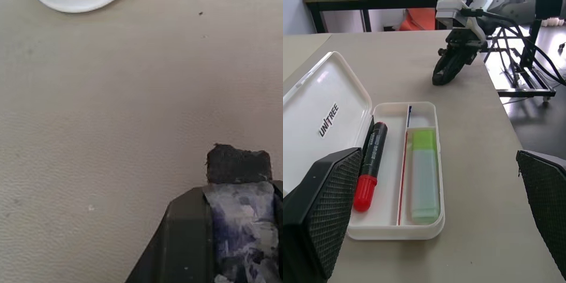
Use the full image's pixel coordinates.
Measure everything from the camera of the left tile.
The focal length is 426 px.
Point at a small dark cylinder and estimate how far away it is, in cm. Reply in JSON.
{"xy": [240, 165], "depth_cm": 9.4}
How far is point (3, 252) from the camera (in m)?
0.105
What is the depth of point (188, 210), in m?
0.080
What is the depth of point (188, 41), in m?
0.143
